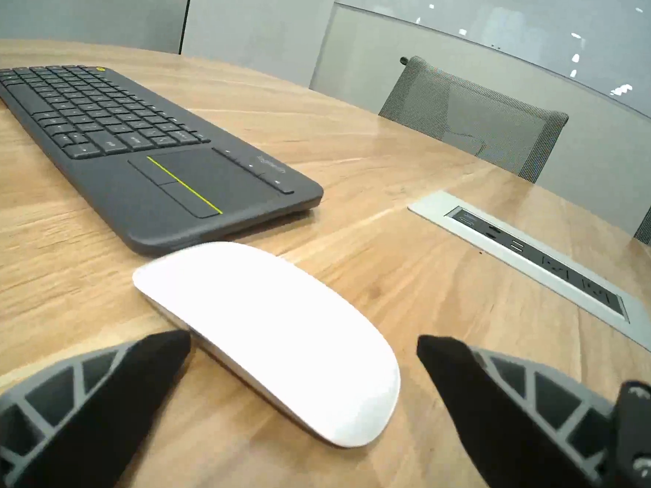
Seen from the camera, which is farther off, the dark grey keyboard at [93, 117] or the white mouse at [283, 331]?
I think the dark grey keyboard.
